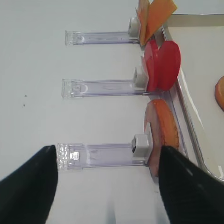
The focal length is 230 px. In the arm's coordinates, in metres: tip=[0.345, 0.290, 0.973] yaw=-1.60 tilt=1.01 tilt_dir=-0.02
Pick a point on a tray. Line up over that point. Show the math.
Tray: pixel (199, 154)
Where the gripper would land: (109, 222)
Offset right in the picture: about 0.132 m
Offset up in the picture: about 0.086 m
Picture right, in the arm's axes = (cos(yaw), sin(yaw)) = (cos(-1.60), sin(-1.60)) = (-0.029, -1.000)
Picture up, in the arm's axes = (-sin(yaw), cos(yaw)) = (1.000, -0.029)
Move = offset right * picture right + offset up * picture up = 0.132 * (-0.029, -1.000) + 0.086 * (1.000, -0.029) = (0.082, -0.134) m
Target = tip + move = (0.345, 0.290) + (0.082, -0.134) = (0.427, 0.156) m
Length of the move = sqrt(0.082^2 + (-0.134)^2) = 0.157 m
Already lined up (within 0.02 m)? 0.157 >= 0.02, so no
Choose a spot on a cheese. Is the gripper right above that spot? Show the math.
Cheese: pixel (154, 17)
Where the gripper would land: (109, 222)
Offset right in the picture: about 0.093 m
Offset up in the picture: about 0.341 m
Picture right, in the arm's axes = (cos(yaw), sin(yaw)) = (cos(-1.60), sin(-1.60)) = (-0.029, -1.000)
Picture up, in the arm's axes = (-sin(yaw), cos(yaw)) = (1.000, -0.029)
Move = offset right * picture right + offset up * picture up = 0.093 * (-0.029, -1.000) + 0.341 * (1.000, -0.029) = (0.338, -0.103) m
Target = tip + move = (0.345, 0.290) + (0.338, -0.103) = (0.683, 0.187) m
Length of the move = sqrt(0.338^2 + (-0.103)^2) = 0.353 m
Lined up (within 0.02 m)? 0.353 >= 0.02, so no
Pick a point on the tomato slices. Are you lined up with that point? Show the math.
Tomato slices: pixel (161, 65)
Where the gripper would land: (109, 222)
Offset right in the picture: about 0.084 m
Offset up in the picture: about 0.203 m
Picture right, in the arm's axes = (cos(yaw), sin(yaw)) = (cos(-1.60), sin(-1.60)) = (-0.029, -1.000)
Picture up, in the arm's axes = (-sin(yaw), cos(yaw)) = (1.000, -0.029)
Move = offset right * picture right + offset up * picture up = 0.084 * (-0.029, -1.000) + 0.203 * (1.000, -0.029) = (0.201, -0.090) m
Target = tip + move = (0.345, 0.290) + (0.201, -0.090) = (0.546, 0.200) m
Length of the move = sqrt(0.201^2 + (-0.090)^2) = 0.220 m
Lined up (within 0.02 m)? 0.220 >= 0.02, so no
